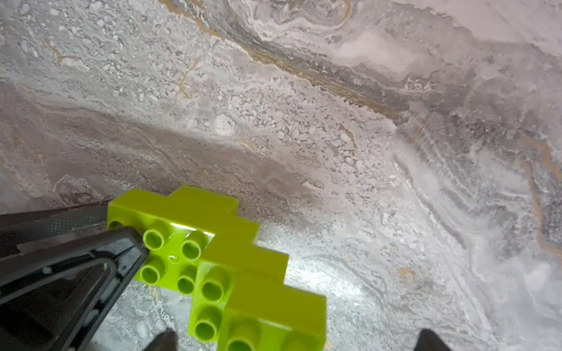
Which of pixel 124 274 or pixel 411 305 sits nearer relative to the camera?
pixel 124 274

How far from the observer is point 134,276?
142 mm

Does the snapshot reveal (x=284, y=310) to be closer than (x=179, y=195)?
Yes

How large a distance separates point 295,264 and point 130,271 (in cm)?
8.3

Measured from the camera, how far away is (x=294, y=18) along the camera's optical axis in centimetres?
15.3

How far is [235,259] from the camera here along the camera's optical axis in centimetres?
12.5

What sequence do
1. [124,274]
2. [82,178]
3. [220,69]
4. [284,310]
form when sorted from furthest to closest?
[82,178] > [220,69] > [124,274] > [284,310]

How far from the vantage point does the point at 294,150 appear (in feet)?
0.551

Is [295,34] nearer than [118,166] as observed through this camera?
Yes

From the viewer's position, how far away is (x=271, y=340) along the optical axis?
0.101m

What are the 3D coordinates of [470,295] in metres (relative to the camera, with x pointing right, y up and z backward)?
(0.101, -0.060, -0.175)

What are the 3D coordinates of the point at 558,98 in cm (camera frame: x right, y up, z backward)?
(12.9, 3.3, -14.8)

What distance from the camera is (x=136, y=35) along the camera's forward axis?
0.164 m

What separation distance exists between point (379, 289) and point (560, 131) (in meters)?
0.113

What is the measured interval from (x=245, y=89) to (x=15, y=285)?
11.7 centimetres

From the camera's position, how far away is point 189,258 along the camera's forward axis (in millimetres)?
139

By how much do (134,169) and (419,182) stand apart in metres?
0.150

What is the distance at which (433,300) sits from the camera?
0.586 feet

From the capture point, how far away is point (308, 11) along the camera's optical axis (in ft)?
0.498

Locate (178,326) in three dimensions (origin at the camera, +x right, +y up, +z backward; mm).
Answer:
(-61, -84, -201)

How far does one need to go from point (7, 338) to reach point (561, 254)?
25.1cm

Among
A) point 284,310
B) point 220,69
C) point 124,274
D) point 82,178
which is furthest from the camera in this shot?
point 82,178

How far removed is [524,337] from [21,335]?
0.242 m
